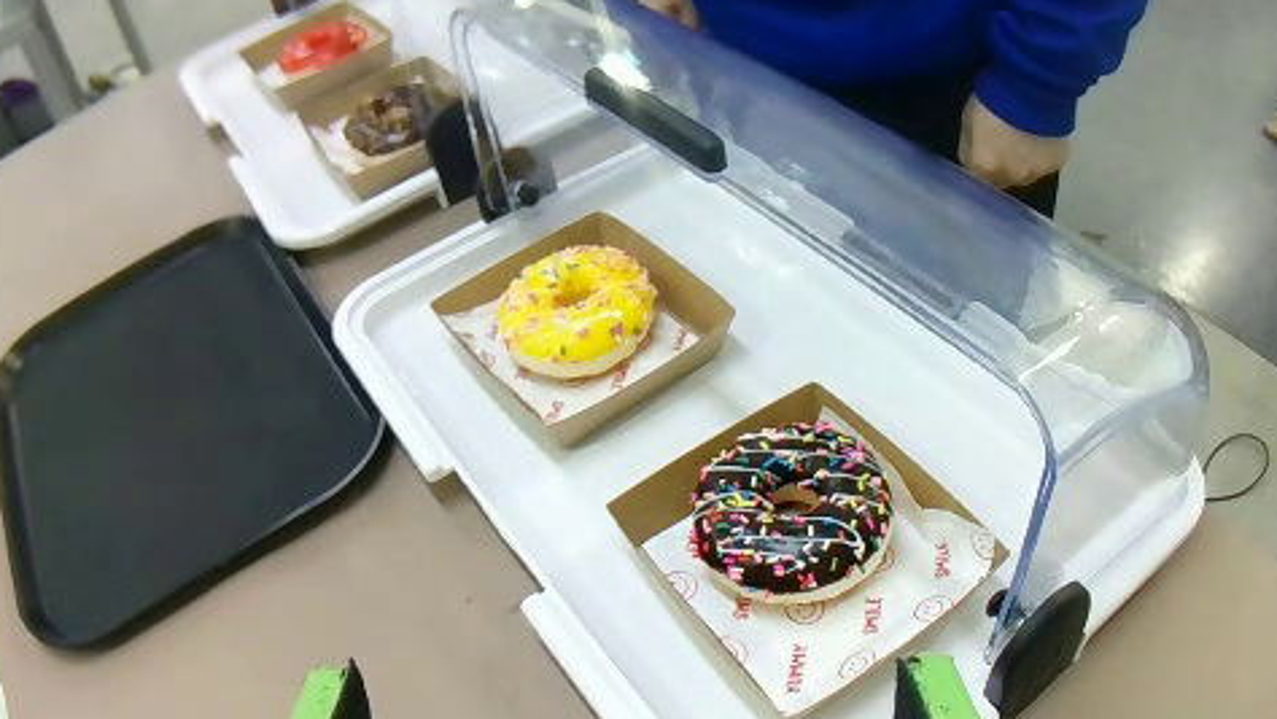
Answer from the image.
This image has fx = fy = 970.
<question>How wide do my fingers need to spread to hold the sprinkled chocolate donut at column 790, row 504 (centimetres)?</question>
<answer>Around 8.9 cm.</answer>
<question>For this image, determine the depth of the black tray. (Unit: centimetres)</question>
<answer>Around 58.2 cm.</answer>
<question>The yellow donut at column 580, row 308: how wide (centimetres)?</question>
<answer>Around 9.0 cm.</answer>
